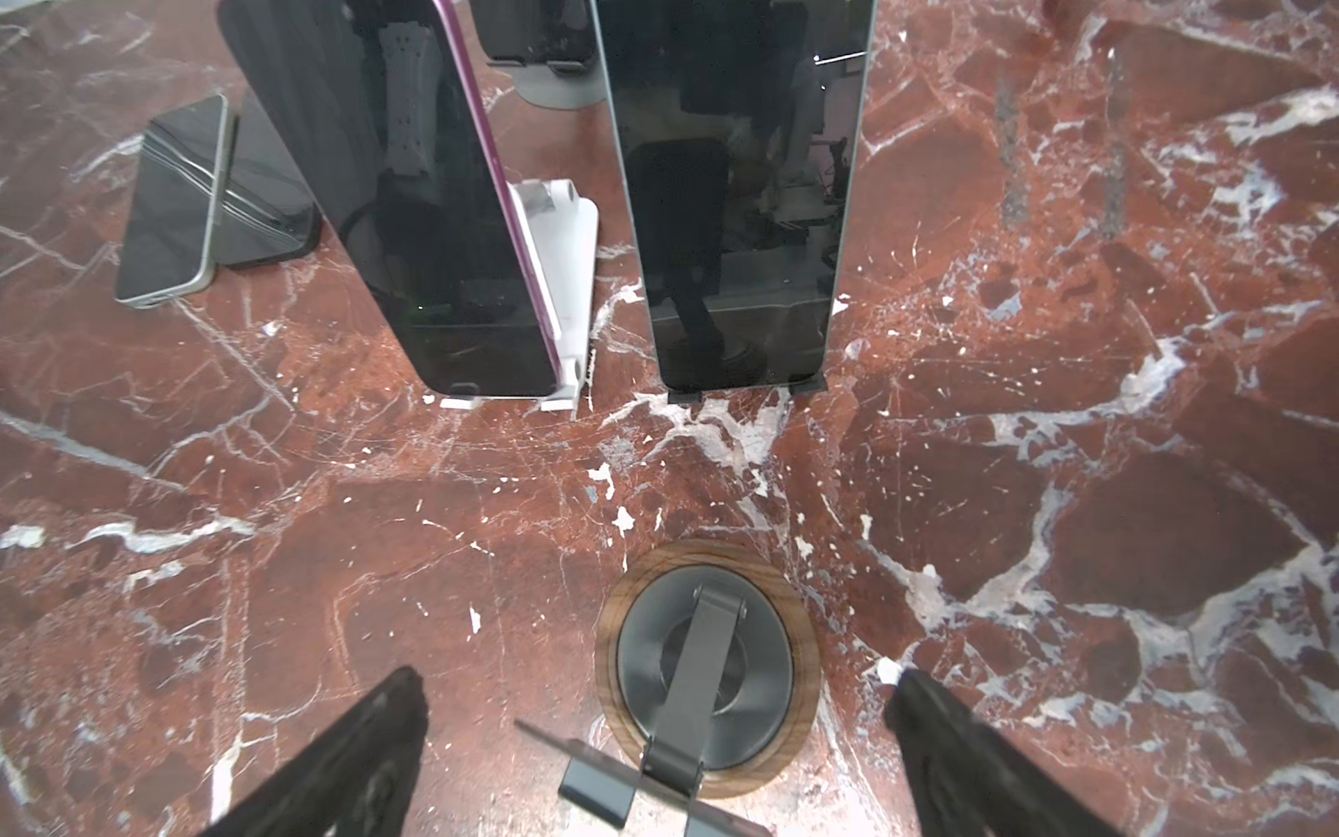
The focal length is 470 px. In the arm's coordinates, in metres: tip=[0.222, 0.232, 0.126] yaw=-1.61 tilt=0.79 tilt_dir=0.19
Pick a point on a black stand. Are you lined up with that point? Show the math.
Black stand: at (683, 398)
Spot straight below the gripper: (698, 637)
Error right in the image ≈ -0.006 m
Error up in the image ≈ 0.091 m
Image right, in the arm's axes = (cos(yaw), sin(yaw)) = (cos(-1.61), sin(-1.61)) = (-0.039, -0.999)
Image up, in the arm's axes = (-sin(yaw), cos(yaw)) = (0.999, -0.039)
Move = error right × image right + error up × image up = -0.006 × (-0.039, -0.999) + 0.091 × (0.999, -0.039) = (0.091, 0.002) m
Target = tip + move = (0.222, 0.232) + (0.091, 0.002) = (0.313, 0.234) m
Distance to move = √(0.091² + 0.002²) = 0.091 m
Lined up (within 0.02 m)? 0.091 ≥ 0.02, so no
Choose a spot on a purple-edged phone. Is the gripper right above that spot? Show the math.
Purple-edged phone: at (391, 189)
Spot straight below the gripper: (698, 637)
Error right in the image ≈ -0.092 m
Error up in the image ≈ 0.140 m
Image right, in the arm's axes = (cos(yaw), sin(yaw)) = (cos(-1.61), sin(-1.61)) = (-0.039, -0.999)
Image up, in the arm's axes = (-sin(yaw), cos(yaw)) = (0.999, -0.039)
Move = error right × image right + error up × image up = -0.092 × (-0.039, -0.999) + 0.140 × (0.999, -0.039) = (0.143, 0.086) m
Target = tip + move = (0.222, 0.232) + (0.143, 0.086) = (0.365, 0.318) m
Distance to move = √(0.143² + 0.086²) = 0.167 m
Lined up (within 0.02 m)? 0.167 ≥ 0.02, so no
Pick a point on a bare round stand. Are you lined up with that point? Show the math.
Bare round stand: at (713, 674)
Spot straight below the gripper: (698, 637)
Error right in the image ≈ 0.006 m
Error up in the image ≈ -0.011 m
Image right, in the arm's axes = (cos(yaw), sin(yaw)) = (cos(-1.61), sin(-1.61)) = (-0.039, -0.999)
Image up, in the arm's axes = (-sin(yaw), cos(yaw)) = (0.999, -0.039)
Move = error right × image right + error up × image up = 0.006 × (-0.039, -0.999) + (-0.011) × (0.999, -0.039) = (-0.011, -0.006) m
Target = tip + move = (0.222, 0.232) + (-0.011, -0.006) = (0.211, 0.226) m
Distance to move = √((-0.011)² + (-0.006)²) = 0.013 m
Lined up (within 0.02 m)? 0.013 < 0.02, so yes
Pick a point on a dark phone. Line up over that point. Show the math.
Dark phone: at (731, 182)
Spot straight below the gripper: (698, 637)
Error right in the image ≈ 0.023 m
Error up in the image ≈ 0.132 m
Image right, in the arm's axes = (cos(yaw), sin(yaw)) = (cos(-1.61), sin(-1.61)) = (-0.039, -0.999)
Image up, in the arm's axes = (-sin(yaw), cos(yaw)) = (0.999, -0.039)
Move = error right × image right + error up × image up = 0.023 × (-0.039, -0.999) + 0.132 × (0.999, -0.039) = (0.131, -0.028) m
Target = tip + move = (0.222, 0.232) + (0.131, -0.028) = (0.353, 0.204) m
Distance to move = √(0.131² + (-0.028)²) = 0.134 m
Lined up to begin with (within 0.02 m)? 0.134 ≥ 0.02, so no
